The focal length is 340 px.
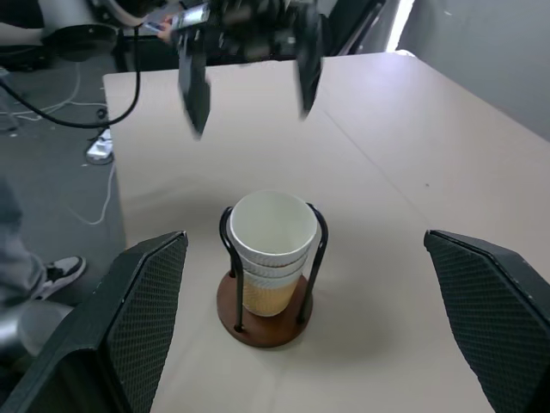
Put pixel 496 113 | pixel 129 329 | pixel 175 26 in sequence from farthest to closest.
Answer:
1. pixel 496 113
2. pixel 175 26
3. pixel 129 329

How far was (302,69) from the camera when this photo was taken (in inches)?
8.72

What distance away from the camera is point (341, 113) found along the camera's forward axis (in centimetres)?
67.8

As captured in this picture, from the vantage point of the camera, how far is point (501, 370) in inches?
2.76

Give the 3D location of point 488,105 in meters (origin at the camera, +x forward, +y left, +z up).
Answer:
(0.816, -0.532, 0.246)

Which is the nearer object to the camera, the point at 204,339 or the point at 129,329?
the point at 129,329

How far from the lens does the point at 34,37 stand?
1.044 ft

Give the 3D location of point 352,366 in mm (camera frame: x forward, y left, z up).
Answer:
(326, -80, -156)

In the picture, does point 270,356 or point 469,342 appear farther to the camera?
point 270,356

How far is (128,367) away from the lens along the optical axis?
63 mm

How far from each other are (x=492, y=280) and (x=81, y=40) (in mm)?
389

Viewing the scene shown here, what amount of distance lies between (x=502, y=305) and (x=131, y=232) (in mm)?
407

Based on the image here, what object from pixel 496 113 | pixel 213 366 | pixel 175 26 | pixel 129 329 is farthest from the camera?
pixel 496 113

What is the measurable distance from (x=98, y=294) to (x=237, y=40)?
22.3 centimetres

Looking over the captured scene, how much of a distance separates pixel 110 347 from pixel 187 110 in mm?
200

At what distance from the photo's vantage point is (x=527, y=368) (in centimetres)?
6.3

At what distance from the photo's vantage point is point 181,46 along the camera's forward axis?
24.4 cm

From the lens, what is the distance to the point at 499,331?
0.232 ft

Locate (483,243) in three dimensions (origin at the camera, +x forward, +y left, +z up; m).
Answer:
(0.083, -0.053, -0.009)

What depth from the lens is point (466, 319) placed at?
3.26 inches

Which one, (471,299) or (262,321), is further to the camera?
(262,321)

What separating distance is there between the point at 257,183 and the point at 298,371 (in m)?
0.265

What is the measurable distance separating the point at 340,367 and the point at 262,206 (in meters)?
0.177
